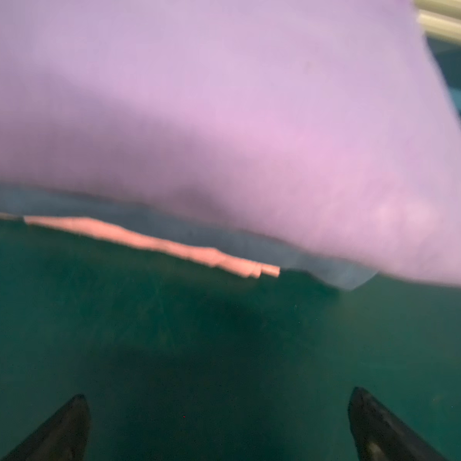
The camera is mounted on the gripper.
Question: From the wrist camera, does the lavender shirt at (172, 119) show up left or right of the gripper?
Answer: left

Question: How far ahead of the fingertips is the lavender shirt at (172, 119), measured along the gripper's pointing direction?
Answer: about 1.4 cm

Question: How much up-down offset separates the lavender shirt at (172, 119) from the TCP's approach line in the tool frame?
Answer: up: 8.3 cm

